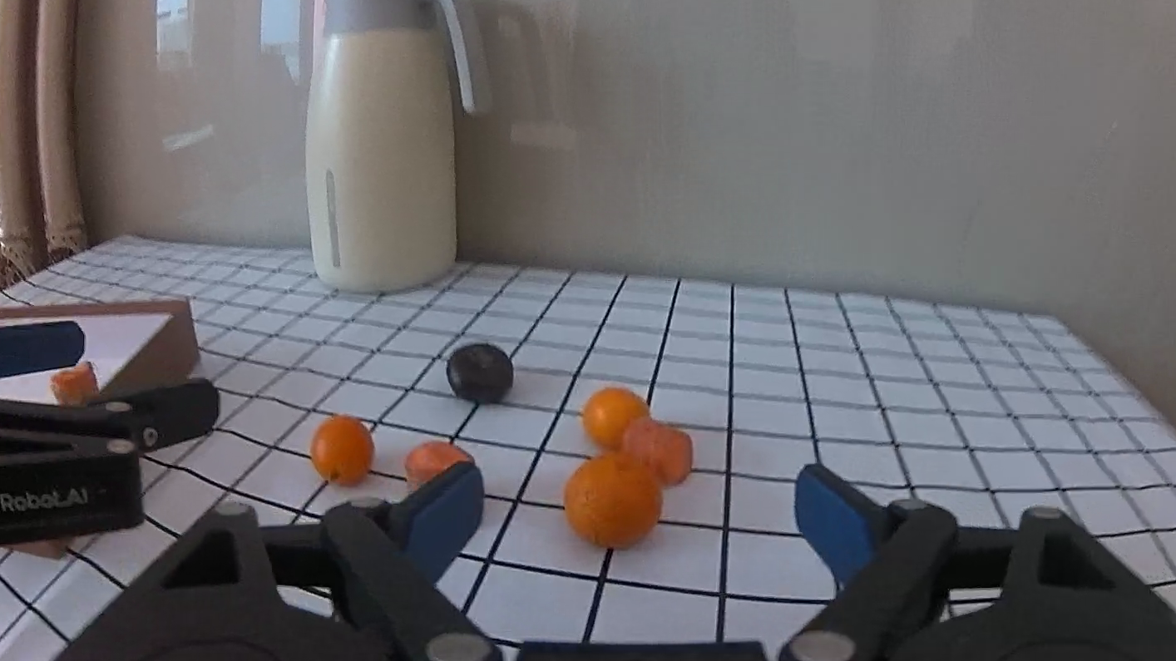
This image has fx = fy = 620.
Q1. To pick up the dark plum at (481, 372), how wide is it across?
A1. 3.9 cm

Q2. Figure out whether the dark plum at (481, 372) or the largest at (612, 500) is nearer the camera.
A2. the largest

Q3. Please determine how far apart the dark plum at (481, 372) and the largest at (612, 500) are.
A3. 13.5 cm

